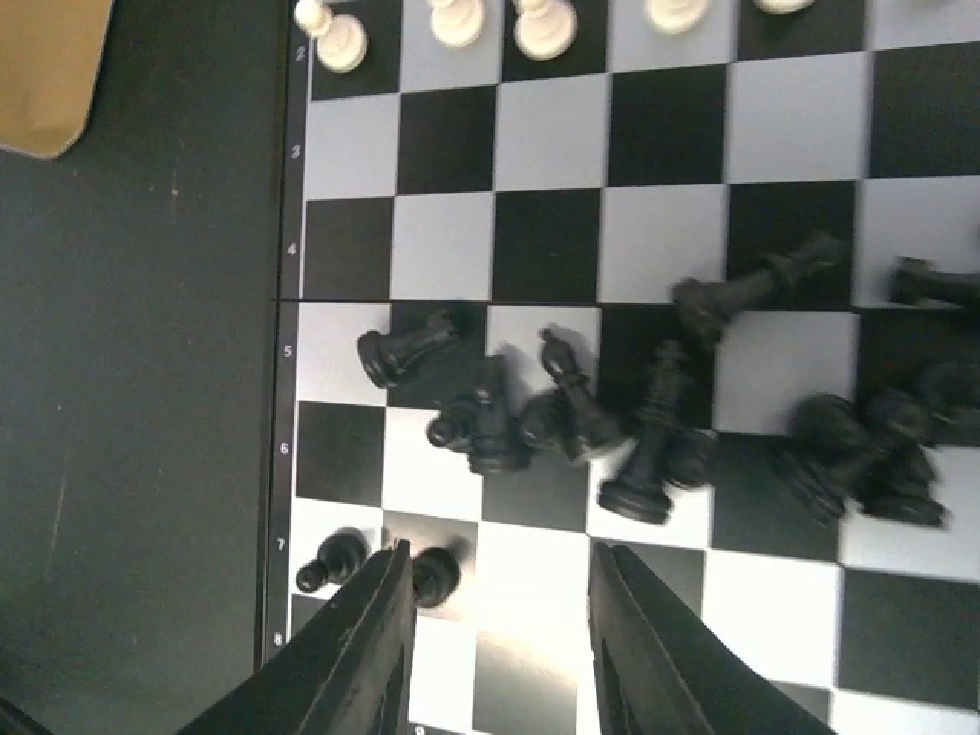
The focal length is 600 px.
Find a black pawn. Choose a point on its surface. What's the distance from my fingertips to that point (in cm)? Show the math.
Where the fingertips would meet: pixel (501, 577), depth ~ 9.6 cm
Black pawn: pixel (389, 356), depth ~ 16.9 cm
Forward = object depth - fingertip depth = 16.9 - 9.6 = 7.3 cm
Right of the fingertips ~ -2.9 cm
Down from the fingertips ~ -3.7 cm
Distance = sqrt(forward**2 + right**2 + down**2) = sqrt(7.3**2 + (-2.9)**2 + (-3.7)**2) = 8.7 cm
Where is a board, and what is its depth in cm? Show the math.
Location: (492, 184)
Opposite edges: (276, 367), (922, 367)
Apparent size = 922 - 276 = 646 px
Actual size ~ 18.2 cm
Distance from the camera = focal length * actual size / apparent size = 600 * 18.2 / 646 = 16.9 cm
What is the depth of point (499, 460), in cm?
15.7
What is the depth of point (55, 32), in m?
0.219
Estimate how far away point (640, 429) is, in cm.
15.1
